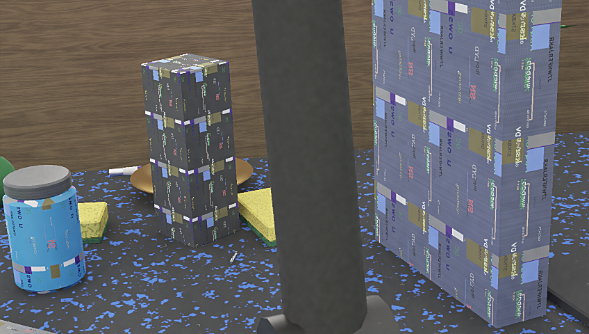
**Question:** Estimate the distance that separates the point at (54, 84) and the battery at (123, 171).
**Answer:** 270 mm.

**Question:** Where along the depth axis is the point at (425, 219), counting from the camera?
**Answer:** 912 mm.

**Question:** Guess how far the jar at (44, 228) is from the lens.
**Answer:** 905 mm.

